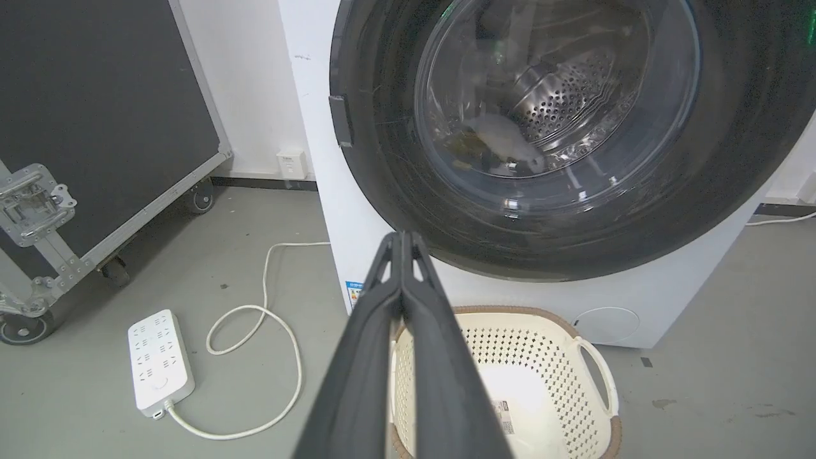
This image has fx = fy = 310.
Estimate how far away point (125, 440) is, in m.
0.525
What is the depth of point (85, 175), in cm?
66.9
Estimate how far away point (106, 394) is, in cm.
59.4
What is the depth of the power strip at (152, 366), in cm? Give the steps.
Real span ≈ 10.9 cm
Endpoints: (132, 372), (187, 357)
Apparent span = √((187 − 132)² + (372 − 357)²) = 57 px
Depth = focal length × real span / apparent span = 310 × 10.9 / 57 = 59.3 cm
